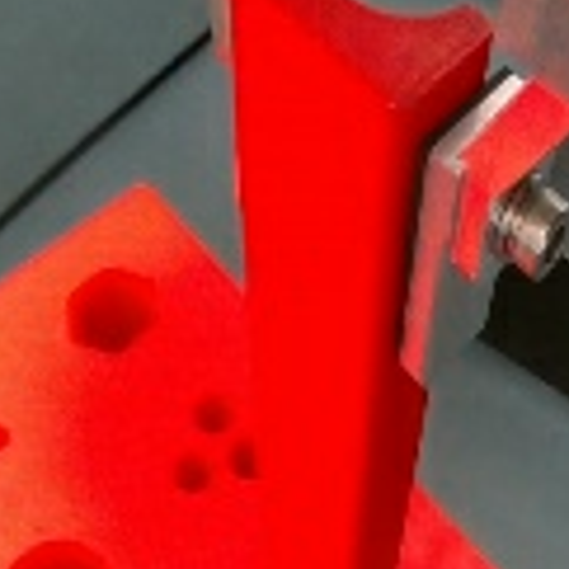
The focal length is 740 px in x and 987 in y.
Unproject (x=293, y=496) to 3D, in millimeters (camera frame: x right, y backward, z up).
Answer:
(3, -190, -42)

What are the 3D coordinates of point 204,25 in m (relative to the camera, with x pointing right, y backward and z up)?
(-0.049, -0.477, 0.119)

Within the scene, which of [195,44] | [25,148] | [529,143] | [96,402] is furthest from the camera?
[195,44]

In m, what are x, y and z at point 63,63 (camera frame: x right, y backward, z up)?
(-0.120, -0.418, 0.089)

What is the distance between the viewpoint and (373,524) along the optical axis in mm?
177

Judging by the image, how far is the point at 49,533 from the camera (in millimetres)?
244

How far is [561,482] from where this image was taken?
0.31 metres

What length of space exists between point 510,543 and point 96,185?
258 millimetres

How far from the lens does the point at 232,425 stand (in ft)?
0.88

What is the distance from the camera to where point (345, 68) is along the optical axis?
116 mm

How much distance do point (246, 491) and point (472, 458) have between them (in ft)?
0.38

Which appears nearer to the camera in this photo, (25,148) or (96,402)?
(96,402)

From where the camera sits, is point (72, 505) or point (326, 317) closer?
point (326, 317)

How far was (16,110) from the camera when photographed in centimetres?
40.0

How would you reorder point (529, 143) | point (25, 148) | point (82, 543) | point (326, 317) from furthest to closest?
point (25, 148) > point (82, 543) > point (326, 317) > point (529, 143)

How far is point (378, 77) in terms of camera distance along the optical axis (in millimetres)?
113

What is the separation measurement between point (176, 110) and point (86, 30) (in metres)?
0.06

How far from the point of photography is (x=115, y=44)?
1.439 ft

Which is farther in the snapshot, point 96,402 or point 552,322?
point 552,322

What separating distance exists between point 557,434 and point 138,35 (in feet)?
0.95

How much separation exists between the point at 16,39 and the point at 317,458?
0.993 feet

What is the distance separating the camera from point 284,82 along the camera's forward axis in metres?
0.13
